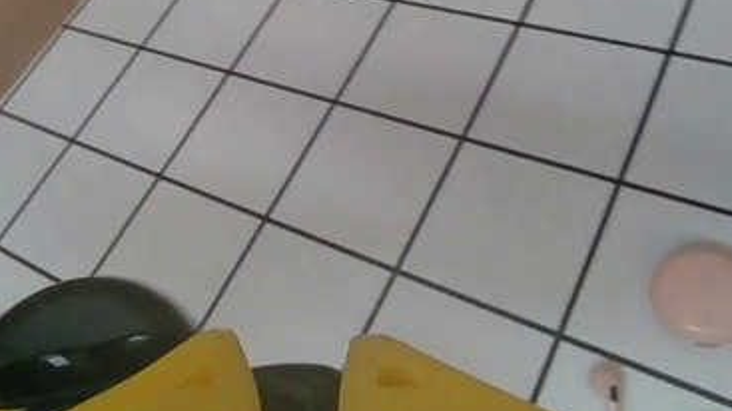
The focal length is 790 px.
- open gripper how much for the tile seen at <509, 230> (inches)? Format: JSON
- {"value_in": 3.6}
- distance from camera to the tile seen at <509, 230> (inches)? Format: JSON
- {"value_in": 18.3}
